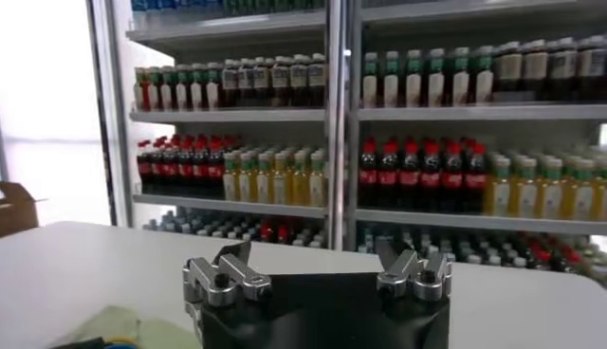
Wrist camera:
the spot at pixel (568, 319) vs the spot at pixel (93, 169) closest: The spot at pixel (568, 319).
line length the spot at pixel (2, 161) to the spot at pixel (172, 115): 2.22 m.
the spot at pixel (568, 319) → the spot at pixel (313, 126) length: 1.16 m.
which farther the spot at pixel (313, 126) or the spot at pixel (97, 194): The spot at pixel (97, 194).
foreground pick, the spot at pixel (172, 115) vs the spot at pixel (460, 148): The spot at pixel (460, 148).
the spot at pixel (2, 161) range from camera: 2.49 m.
